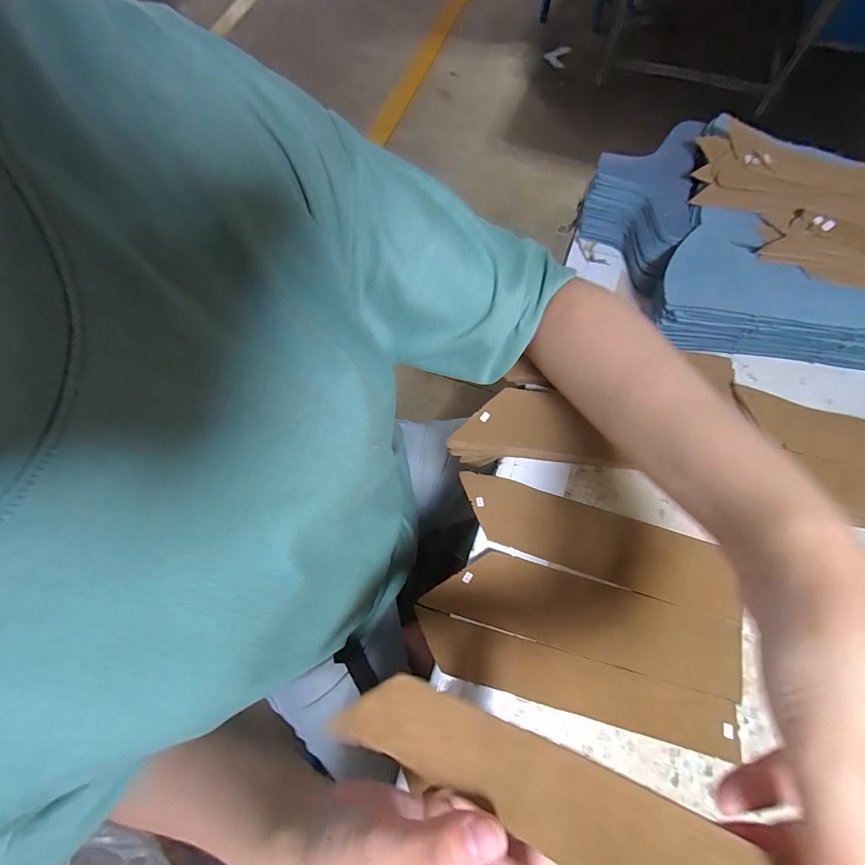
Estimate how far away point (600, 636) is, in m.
0.30
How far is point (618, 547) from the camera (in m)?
0.32
